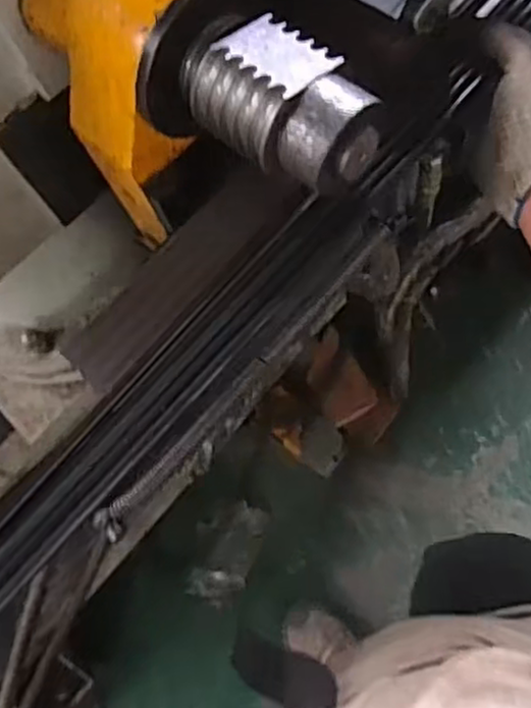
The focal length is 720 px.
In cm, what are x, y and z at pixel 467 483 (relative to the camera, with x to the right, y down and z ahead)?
(39.6, 23.0, 149.3)

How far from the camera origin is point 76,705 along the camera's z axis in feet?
4.727

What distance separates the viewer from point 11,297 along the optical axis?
913 millimetres

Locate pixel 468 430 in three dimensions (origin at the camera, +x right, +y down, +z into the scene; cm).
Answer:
(41.0, 13.5, 151.5)

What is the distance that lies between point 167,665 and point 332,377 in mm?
583

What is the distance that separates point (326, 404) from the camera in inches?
58.08

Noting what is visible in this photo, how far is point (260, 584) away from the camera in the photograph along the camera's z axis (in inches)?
58.29

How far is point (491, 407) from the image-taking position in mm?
1521

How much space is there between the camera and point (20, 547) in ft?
1.545

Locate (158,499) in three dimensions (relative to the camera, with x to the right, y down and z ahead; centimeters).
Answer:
(-18.7, 23.7, 140.9)

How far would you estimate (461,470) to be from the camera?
1499mm

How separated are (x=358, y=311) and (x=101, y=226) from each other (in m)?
0.712

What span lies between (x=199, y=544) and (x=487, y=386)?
2.117 feet

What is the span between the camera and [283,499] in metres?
1.527

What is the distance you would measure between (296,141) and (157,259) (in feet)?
0.552

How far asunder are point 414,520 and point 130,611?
0.550 metres

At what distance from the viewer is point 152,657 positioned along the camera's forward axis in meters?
1.486
